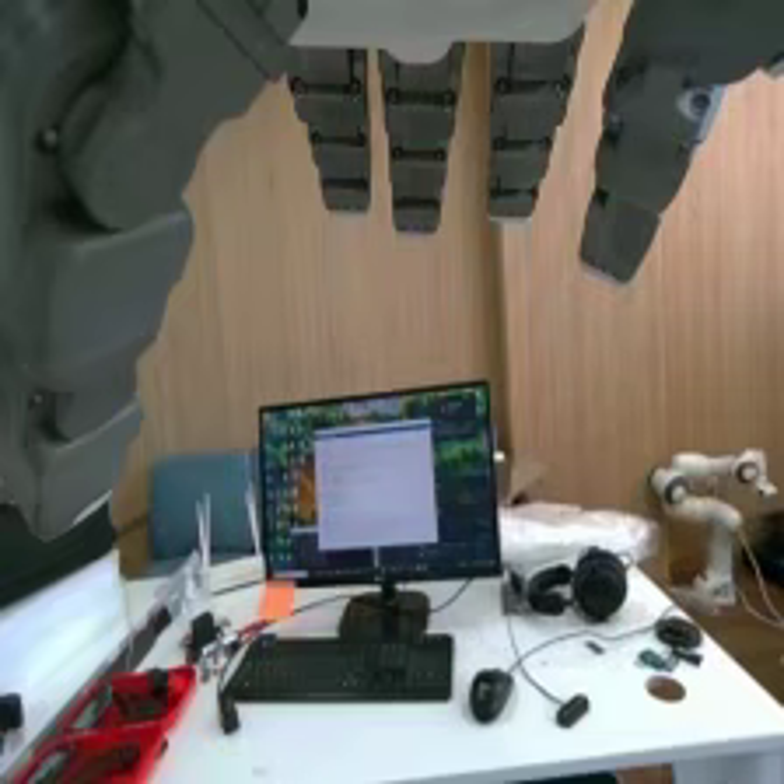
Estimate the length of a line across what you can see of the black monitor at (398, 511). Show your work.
True size ≈ 54.4 cm
Edges: (262, 520), (496, 505)
Apparent size = √((496 − 262)² + (520 − 505)²) = 234 px
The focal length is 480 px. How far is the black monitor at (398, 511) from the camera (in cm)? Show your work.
Depth = focal length × true size ÷ apparent size = 480 × 54.4 ÷ 234 = 111.6 cm
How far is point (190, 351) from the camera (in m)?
2.903
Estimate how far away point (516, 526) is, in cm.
113.3
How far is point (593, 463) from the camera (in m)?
2.648
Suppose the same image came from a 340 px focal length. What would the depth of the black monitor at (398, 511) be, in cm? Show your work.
Depth = focal length × true size ÷ apparent size = 340 × 54.4 ÷ 234 = 79.0 cm
